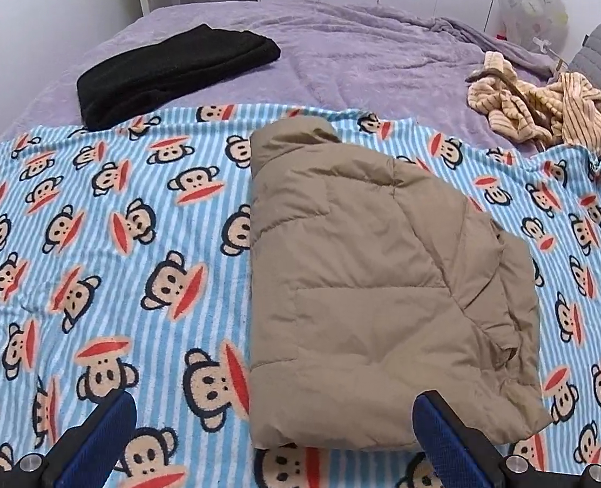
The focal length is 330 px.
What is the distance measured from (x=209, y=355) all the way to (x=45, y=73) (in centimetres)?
169.2

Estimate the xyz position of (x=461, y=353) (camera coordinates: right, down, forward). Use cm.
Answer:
(13.1, 8.3, 23.6)

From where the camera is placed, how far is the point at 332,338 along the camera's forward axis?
236mm

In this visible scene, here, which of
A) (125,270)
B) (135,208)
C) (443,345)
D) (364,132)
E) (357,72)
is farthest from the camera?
(357,72)

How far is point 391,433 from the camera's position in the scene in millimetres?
200

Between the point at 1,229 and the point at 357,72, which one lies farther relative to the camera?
the point at 357,72

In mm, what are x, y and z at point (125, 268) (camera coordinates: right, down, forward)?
(-212, 24, 364)

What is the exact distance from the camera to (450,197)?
0.32m

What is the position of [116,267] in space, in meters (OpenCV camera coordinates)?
(-0.226, 0.023, 0.366)

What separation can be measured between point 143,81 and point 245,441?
2.142 feet

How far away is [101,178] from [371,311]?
17.50 inches

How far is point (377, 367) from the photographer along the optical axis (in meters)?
0.23

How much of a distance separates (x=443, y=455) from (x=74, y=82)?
1.02 meters

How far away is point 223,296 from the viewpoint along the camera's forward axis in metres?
0.36

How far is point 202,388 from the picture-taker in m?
0.29

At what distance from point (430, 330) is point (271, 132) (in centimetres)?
28.0

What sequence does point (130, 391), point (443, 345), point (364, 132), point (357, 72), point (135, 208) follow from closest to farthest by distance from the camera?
1. point (443, 345)
2. point (130, 391)
3. point (135, 208)
4. point (364, 132)
5. point (357, 72)

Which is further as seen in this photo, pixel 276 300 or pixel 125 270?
pixel 125 270

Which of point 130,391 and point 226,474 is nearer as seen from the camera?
point 226,474

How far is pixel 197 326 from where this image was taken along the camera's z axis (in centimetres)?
32.8

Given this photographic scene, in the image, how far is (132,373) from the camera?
11.36 inches

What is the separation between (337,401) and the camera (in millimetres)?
211

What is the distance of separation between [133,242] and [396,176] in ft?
1.06
